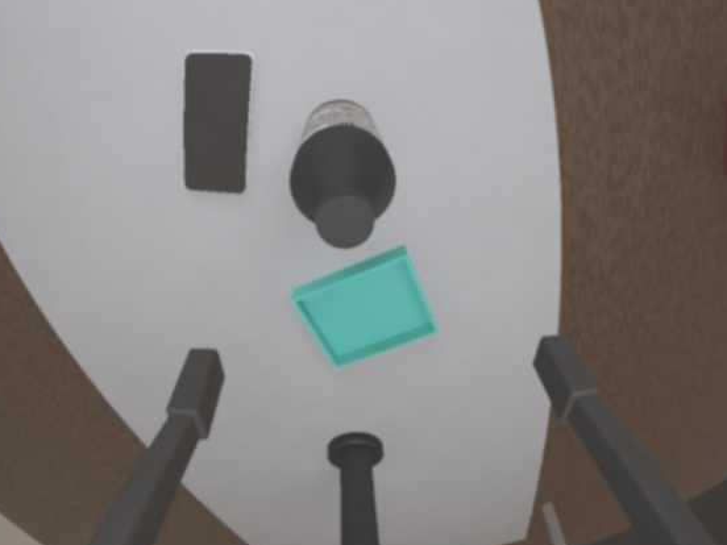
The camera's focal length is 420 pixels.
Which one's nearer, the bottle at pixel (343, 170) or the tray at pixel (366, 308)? The bottle
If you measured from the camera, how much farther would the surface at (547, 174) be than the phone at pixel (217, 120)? 5.6 cm
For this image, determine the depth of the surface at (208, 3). 30.8 cm
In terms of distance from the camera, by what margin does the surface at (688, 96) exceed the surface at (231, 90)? 76.9 cm
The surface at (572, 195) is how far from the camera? 130.7 cm
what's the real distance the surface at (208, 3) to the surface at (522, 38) 29.4 cm
